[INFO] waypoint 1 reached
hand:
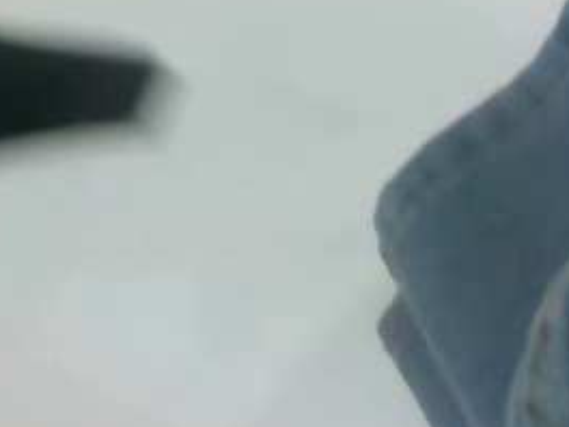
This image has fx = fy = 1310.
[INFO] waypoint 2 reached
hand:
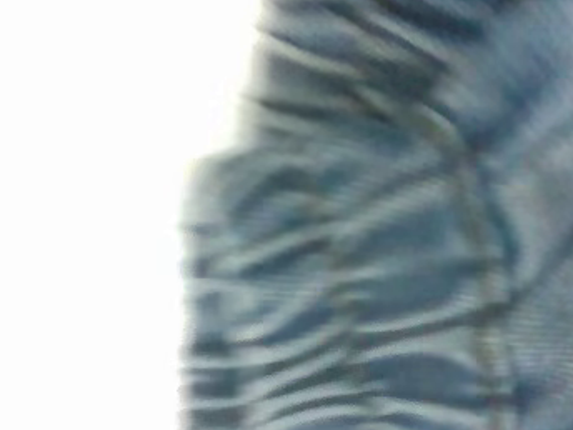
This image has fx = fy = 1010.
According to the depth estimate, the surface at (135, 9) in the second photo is 216 mm from the camera.
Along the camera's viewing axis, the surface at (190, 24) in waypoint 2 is 213 mm out.
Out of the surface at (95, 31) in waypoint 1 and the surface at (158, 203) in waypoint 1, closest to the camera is the surface at (158, 203) in waypoint 1.
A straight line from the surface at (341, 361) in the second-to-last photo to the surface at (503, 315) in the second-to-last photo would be 86 mm long.
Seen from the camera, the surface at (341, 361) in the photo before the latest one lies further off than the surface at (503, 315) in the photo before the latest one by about 67 mm.
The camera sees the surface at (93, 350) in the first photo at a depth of 623 mm.
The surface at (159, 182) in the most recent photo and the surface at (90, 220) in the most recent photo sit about 21 mm from each other.
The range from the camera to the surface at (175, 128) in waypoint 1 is 639 mm.
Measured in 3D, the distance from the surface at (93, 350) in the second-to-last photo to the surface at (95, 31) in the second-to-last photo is 202 mm.
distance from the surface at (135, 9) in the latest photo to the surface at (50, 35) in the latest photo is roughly 21 mm
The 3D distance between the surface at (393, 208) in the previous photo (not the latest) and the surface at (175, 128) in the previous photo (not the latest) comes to 188 mm.
